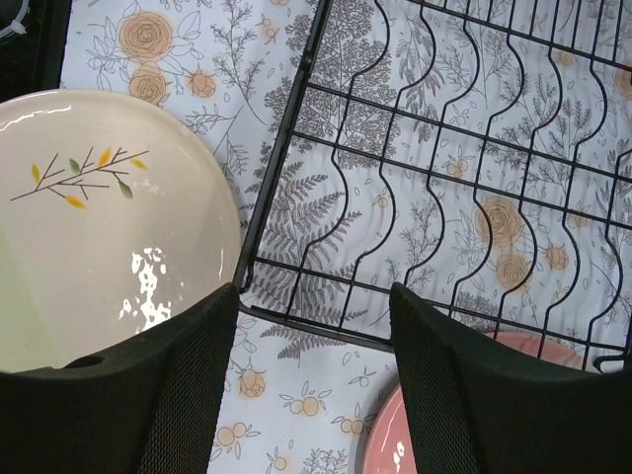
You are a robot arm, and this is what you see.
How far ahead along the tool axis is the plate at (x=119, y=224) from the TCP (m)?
0.10 meters

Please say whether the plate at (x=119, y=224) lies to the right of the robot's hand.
no

